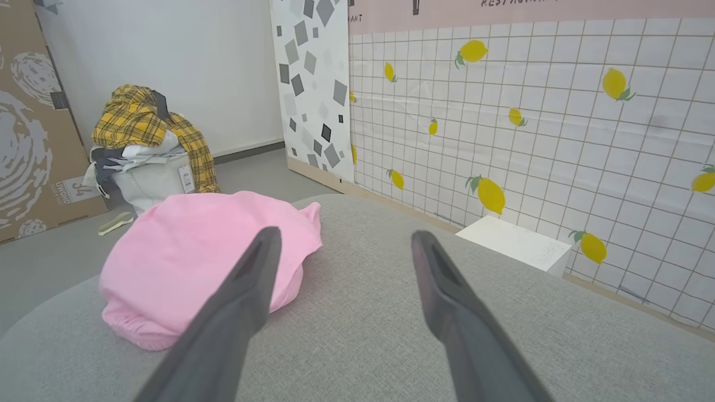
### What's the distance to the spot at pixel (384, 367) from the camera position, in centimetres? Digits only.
24.9

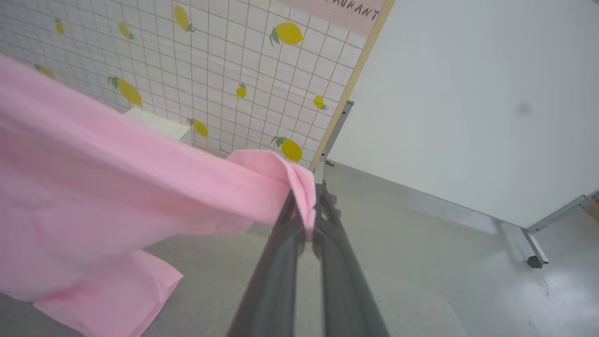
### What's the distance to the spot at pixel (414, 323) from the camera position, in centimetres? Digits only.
37.3

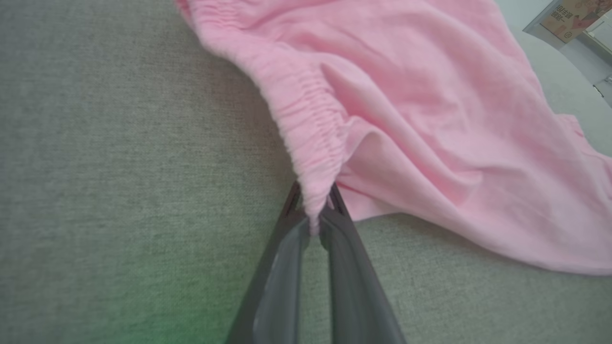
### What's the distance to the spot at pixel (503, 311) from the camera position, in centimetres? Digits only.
11.7

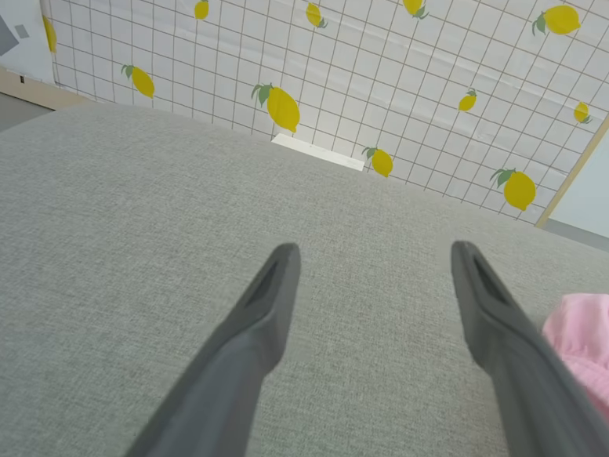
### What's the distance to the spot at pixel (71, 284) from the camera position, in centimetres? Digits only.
21.8

